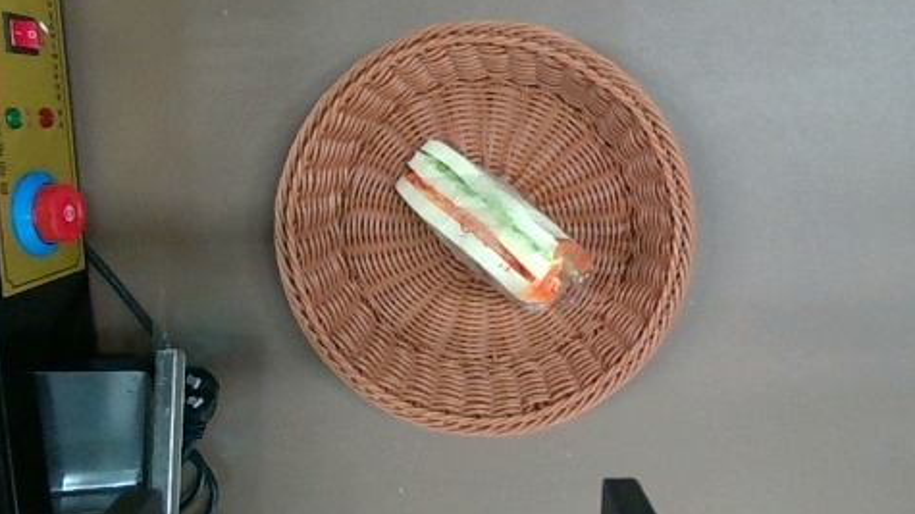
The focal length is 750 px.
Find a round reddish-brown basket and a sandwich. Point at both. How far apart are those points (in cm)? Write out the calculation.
Round reddish-brown basket: at (336, 318), depth ≈ 55.1 cm
Sandwich: at (496, 224), depth ≈ 47.2 cm
Gap across the image ≈ 13.6 cm
Depth gap = 55.1 - 47.2 = 7.9 cm
Distance = sqrt(gap across the image^2 + depth gap^2) = sqrt(13.6^2 + 7.9^2) = 15.7 cm
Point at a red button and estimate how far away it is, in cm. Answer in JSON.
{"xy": [39, 214], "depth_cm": 48.7}
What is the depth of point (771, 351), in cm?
59.2
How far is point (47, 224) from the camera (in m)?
0.49
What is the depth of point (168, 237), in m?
0.58
